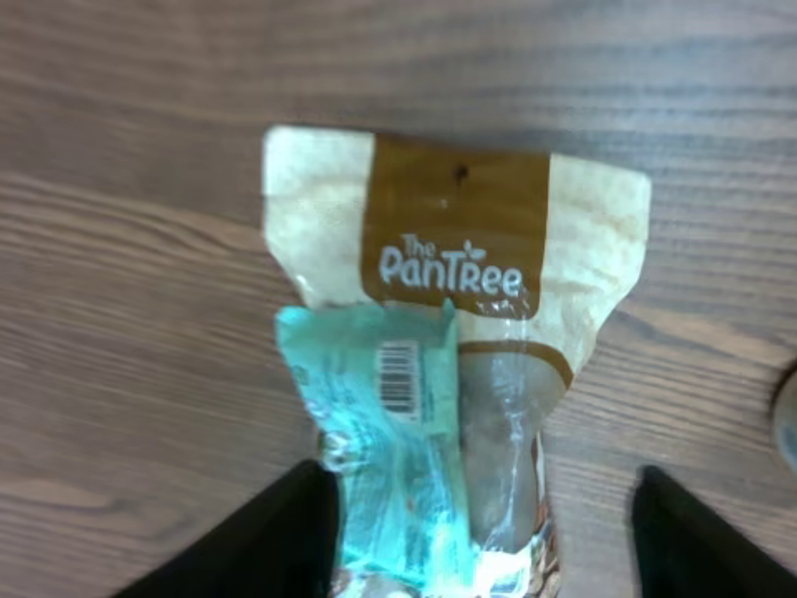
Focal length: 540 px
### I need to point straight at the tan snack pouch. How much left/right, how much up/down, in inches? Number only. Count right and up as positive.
-0.9, 0.3

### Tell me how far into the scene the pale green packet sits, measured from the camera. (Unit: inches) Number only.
7.9

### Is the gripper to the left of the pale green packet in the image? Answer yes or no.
no

